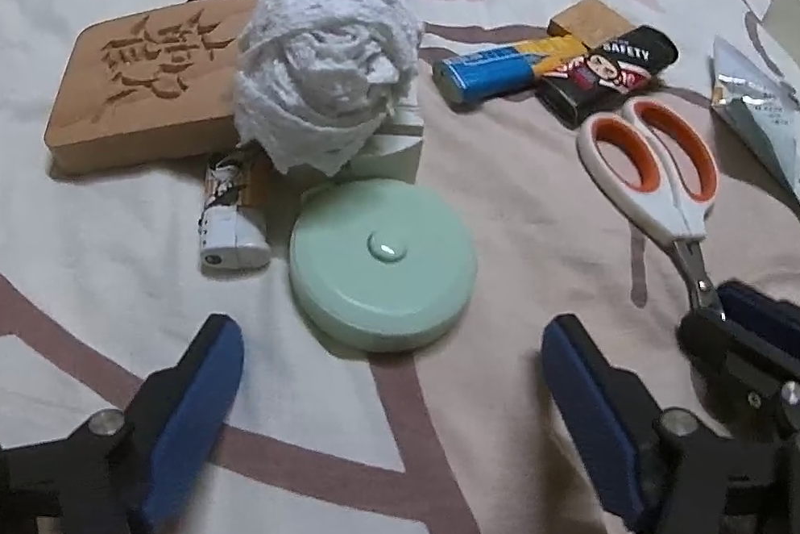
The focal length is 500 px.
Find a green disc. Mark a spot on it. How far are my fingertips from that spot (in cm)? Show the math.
Where the fingertips would meet: pixel (387, 322), depth: about 13.1 cm
Green disc: pixel (383, 267), depth: about 12.2 cm
Forward = object depth - fingertip depth = 12.2 - 13.1 = -0.9 cm
Right of the fingertips: about -0.1 cm
Down from the fingertips: about -1.7 cm
Total distance = sqrt(forward^2 + right^2 + down^2) = sqrt((-0.9)^2 + (-0.1)^2 + (-1.7)^2) = 1.9 cm
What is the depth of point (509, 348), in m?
0.124
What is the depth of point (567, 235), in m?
0.150
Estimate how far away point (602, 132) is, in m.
0.176
